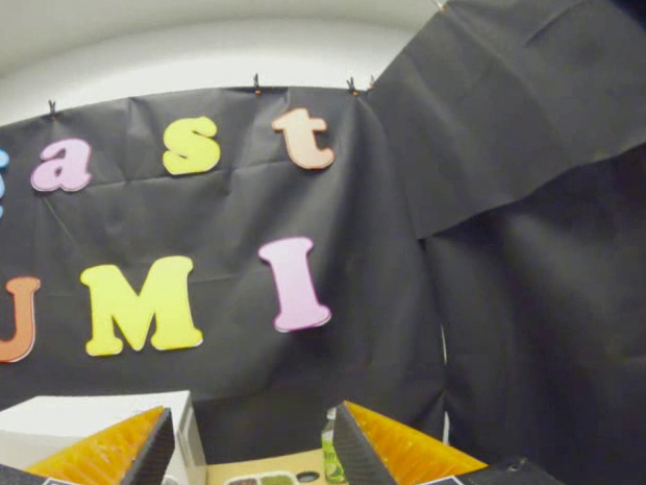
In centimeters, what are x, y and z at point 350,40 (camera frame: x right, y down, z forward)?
(29.1, -153.7, 186.4)

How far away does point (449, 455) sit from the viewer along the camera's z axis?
0.308 feet

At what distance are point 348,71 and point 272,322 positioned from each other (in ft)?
4.813

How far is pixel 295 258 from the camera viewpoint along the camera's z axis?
101.3 centimetres

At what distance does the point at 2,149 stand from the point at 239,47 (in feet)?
4.633

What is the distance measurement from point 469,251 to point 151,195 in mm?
983

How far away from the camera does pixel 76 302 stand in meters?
0.772

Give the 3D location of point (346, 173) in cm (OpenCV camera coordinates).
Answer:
(8.8, -26.7, 113.5)

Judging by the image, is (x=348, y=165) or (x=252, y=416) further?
(x=348, y=165)

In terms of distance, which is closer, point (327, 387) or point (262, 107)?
point (327, 387)

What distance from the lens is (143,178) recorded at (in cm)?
94.7

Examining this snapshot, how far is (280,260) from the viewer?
3.278 feet

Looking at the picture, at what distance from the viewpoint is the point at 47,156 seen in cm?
83.5

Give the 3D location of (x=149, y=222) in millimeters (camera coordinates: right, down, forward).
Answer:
(-520, -79, 918)

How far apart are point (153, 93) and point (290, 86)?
541mm

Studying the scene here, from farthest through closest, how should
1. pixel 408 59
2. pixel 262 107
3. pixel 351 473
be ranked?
pixel 262 107
pixel 408 59
pixel 351 473

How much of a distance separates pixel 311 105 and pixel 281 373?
3.592 ft

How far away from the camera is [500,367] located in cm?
78.5

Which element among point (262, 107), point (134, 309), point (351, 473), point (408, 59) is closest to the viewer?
point (351, 473)

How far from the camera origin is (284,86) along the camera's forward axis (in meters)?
1.230

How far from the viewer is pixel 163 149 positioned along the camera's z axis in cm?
99.3

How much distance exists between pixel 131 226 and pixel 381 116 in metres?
1.031

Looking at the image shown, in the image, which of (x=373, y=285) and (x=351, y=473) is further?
(x=373, y=285)
